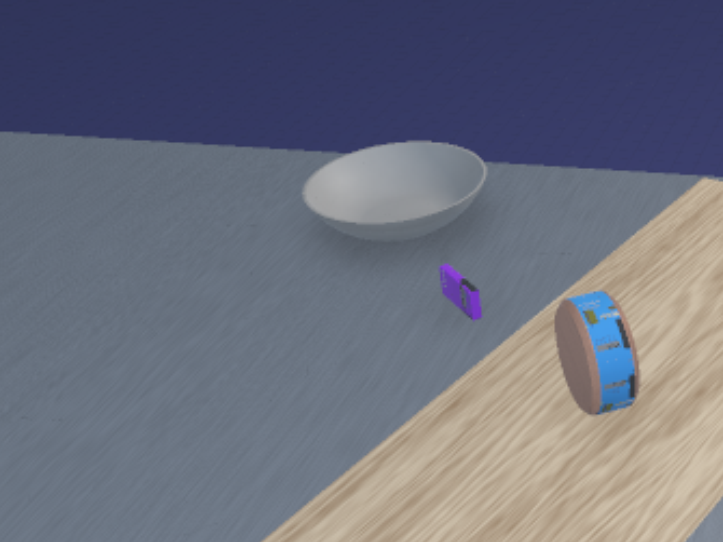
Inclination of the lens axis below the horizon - 29 degrees
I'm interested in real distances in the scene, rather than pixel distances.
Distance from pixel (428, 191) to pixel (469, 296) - 242 millimetres
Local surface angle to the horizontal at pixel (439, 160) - 53 degrees
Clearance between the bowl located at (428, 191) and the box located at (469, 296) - 66 millimetres
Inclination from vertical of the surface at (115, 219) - 90 degrees
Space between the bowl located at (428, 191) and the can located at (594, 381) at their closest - 229 millimetres
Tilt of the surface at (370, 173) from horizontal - 47 degrees
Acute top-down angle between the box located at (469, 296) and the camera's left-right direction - 66 degrees
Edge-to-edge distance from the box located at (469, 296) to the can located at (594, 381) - 112 millimetres
